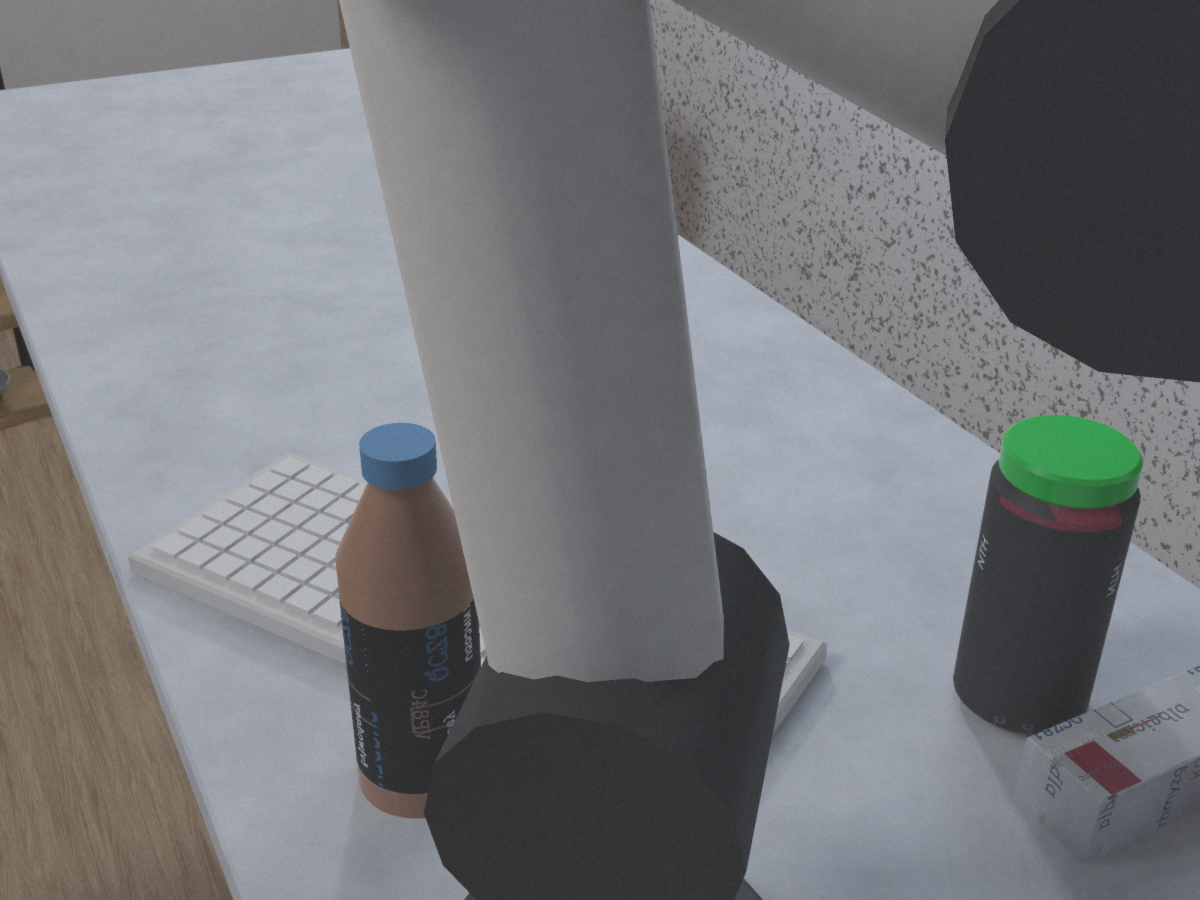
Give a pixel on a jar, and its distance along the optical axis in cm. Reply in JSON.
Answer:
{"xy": [1046, 571], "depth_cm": 61.0}

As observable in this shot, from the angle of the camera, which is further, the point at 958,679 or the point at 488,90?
the point at 958,679

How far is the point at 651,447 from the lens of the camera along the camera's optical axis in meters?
0.371

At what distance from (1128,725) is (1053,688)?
38 millimetres

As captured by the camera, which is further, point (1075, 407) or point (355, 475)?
point (1075, 407)

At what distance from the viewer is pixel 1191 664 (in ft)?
2.332

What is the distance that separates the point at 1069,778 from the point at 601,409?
34.1 cm

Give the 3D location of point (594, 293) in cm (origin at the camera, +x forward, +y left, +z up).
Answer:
(34.4, 0.1, 3.9)

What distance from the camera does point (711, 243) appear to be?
1614 millimetres

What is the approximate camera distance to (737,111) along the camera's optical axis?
1.499m

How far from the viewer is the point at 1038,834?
0.610m

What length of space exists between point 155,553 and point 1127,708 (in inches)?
19.84

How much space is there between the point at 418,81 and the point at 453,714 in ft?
1.106

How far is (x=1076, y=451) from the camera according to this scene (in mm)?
608

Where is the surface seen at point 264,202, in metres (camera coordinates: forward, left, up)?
(1.251, 0.303, 0.223)

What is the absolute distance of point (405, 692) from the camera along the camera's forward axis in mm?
576

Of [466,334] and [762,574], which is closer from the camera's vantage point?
[466,334]

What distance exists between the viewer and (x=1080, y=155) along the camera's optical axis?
0.901 feet
